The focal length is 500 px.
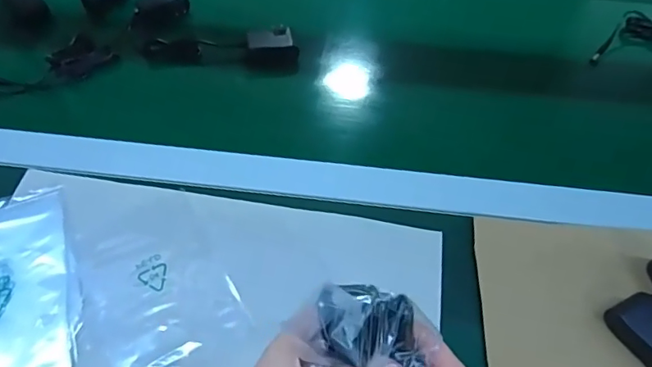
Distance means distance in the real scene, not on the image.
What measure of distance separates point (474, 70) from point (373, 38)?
184mm

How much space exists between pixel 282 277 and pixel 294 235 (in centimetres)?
5.1

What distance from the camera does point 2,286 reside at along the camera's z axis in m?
0.481

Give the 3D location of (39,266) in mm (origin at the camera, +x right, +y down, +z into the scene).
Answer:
(-292, 85, 495)

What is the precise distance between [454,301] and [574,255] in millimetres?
134

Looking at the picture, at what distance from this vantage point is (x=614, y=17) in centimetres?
71.5

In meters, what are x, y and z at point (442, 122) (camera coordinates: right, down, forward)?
(0.192, -0.101, 0.840)

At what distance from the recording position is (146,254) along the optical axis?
512 millimetres

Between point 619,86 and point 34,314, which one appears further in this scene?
point 619,86

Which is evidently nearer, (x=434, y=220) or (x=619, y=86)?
(x=434, y=220)

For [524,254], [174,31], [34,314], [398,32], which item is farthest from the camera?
[398,32]

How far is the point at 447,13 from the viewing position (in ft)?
2.710

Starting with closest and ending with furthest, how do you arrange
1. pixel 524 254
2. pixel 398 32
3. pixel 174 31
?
pixel 524 254, pixel 174 31, pixel 398 32

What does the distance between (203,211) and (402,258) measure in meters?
0.221

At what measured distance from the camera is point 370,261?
0.525 metres

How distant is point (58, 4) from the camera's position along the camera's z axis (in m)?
0.969

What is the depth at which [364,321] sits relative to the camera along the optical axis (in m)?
0.338

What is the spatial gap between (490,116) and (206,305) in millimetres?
545

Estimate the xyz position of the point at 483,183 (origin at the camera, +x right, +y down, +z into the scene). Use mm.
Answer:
(208, 1, 673)

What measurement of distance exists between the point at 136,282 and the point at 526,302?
388 mm

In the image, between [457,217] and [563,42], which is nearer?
[457,217]

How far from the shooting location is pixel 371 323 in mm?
336

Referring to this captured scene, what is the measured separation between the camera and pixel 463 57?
82.1cm
